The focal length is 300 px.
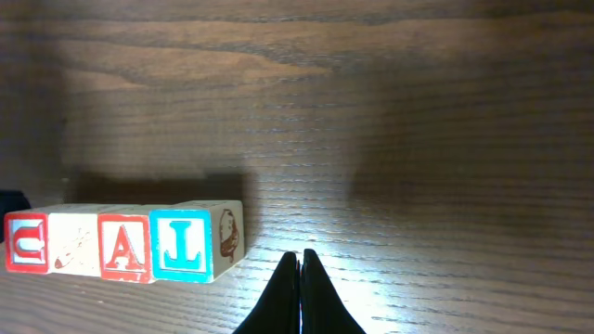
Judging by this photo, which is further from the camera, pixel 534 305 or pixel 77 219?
pixel 77 219

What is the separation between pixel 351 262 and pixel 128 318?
0.435ft

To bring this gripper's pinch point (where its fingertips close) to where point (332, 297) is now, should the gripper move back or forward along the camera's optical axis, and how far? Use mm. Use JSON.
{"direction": "back", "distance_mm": 30}

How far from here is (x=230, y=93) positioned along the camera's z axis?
0.150m

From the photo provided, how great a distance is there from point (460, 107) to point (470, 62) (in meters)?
0.018

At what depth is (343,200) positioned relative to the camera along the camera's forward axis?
136 mm

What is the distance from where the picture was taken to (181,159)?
0.519 ft

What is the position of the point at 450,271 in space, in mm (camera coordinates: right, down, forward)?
(65, 44, 124)

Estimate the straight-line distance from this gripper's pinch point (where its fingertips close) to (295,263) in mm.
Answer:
15

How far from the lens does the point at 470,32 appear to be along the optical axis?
0.395ft

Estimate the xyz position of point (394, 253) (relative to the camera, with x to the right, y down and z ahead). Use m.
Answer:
(0.044, 0.038, 0.130)

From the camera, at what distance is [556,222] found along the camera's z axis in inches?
4.48

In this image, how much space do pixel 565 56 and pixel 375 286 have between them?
0.384 ft

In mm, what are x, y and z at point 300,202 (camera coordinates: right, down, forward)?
(3, 17, 141)

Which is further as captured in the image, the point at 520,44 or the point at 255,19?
the point at 255,19

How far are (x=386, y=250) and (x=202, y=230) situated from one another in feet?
0.257

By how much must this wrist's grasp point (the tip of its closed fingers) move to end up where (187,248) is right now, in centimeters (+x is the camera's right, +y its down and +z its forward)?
(-4.4, -0.1, 2.8)

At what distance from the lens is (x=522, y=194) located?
0.382ft

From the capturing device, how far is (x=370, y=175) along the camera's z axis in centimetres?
13.2

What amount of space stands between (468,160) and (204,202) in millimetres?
118

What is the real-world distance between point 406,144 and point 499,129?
0.035 metres

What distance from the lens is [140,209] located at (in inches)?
5.76

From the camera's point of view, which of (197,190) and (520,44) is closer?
(520,44)

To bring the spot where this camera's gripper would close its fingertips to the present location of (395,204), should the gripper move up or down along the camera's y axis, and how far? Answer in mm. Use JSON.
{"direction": "up", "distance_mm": 18}

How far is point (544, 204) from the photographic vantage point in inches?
4.52
